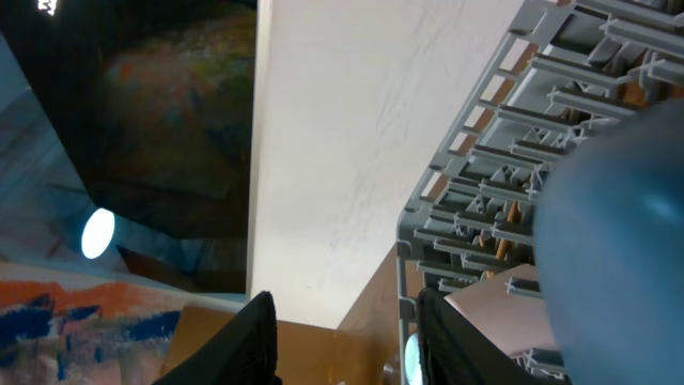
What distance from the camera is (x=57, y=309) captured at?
1.25 meters

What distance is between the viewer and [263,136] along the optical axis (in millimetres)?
656

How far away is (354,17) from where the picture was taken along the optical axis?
0.47 m

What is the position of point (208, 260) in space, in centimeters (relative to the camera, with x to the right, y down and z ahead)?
(-44.1, 23.6, 117.4)

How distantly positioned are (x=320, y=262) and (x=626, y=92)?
820 millimetres

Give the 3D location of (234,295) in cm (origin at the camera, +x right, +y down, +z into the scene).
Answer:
(-41.1, 41.3, 136.4)

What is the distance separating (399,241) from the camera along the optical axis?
0.54 metres

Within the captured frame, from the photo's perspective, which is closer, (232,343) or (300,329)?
(232,343)

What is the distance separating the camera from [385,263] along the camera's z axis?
0.93 meters

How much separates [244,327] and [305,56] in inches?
20.14

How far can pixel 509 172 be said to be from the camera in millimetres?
422

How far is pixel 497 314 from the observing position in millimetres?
281

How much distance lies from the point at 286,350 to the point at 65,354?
753 mm

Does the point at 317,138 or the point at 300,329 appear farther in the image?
the point at 300,329

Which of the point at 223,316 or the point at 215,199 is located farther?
the point at 223,316

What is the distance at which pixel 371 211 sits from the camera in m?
0.79

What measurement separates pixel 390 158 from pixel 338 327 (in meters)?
0.95
